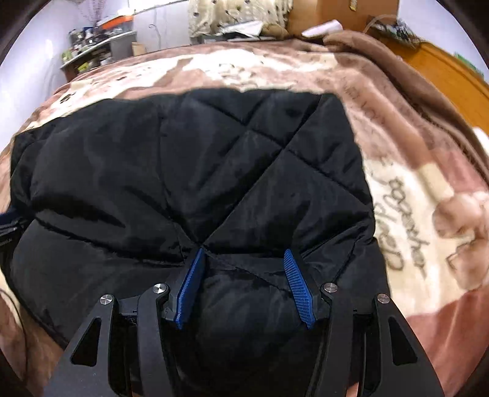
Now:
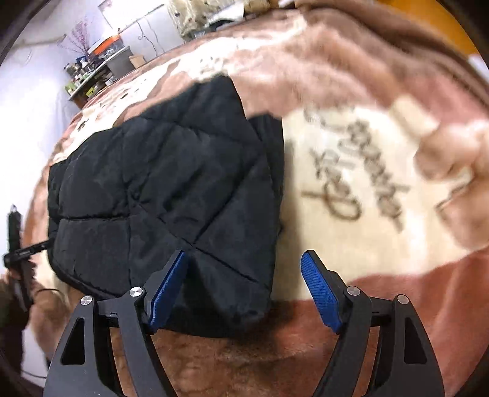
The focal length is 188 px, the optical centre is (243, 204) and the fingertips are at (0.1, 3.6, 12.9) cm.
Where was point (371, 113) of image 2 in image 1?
[404, 172]
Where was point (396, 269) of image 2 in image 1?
[423, 309]
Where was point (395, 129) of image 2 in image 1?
[421, 190]
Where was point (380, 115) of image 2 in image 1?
[410, 175]
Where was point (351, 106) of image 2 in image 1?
[391, 162]
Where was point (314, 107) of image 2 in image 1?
[364, 156]
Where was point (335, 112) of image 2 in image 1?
[380, 165]
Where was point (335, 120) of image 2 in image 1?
[380, 173]
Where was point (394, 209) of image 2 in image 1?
[421, 260]
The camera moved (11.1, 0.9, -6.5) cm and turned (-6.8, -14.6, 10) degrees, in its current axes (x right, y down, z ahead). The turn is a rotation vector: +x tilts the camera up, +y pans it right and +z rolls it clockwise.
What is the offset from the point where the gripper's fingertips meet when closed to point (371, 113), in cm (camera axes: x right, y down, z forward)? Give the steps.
In image 1: (404, 172)
Lens distortion: too large to triangulate
Estimated depth ~ 20.8 cm
Right of the camera ~ 19.2 cm
Down from the camera ~ -13.7 cm
From the fingertips = (right, down, depth) - fingertips = (19.2, -13.7, 20.8) - (0.1, 3.6, 12.9) = (19.1, -17.3, 7.9) cm
Between the fingers? no
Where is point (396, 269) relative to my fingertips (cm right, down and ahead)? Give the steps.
In image 1: (423, 309)
Lens distortion: too large to triangulate
Estimated depth ~ 13.5 cm
Right of the camera ~ 15.6 cm
Down from the camera ~ 6.6 cm
From the fingertips = (right, down, depth) - fingertips = (15.6, 6.6, 13.5) - (0.1, 3.6, 12.9) = (15.5, 3.0, 0.6) cm
Between the fingers? no
